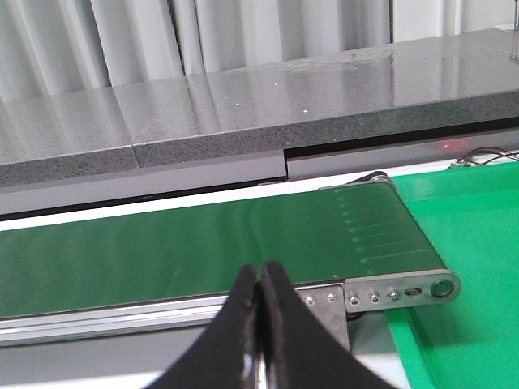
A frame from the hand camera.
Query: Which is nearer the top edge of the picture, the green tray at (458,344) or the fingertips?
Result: the fingertips
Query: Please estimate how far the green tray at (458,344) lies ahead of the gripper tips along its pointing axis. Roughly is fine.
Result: 0.15 m
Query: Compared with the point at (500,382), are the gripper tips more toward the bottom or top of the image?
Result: top
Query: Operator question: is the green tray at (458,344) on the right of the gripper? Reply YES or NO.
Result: YES
